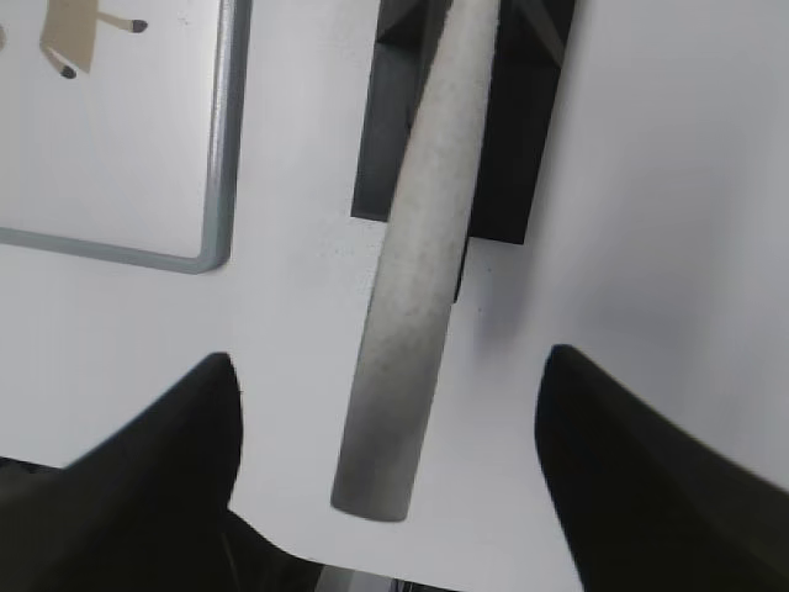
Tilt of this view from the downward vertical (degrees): 17°
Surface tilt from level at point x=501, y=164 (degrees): 4°
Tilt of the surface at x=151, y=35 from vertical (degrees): 90°
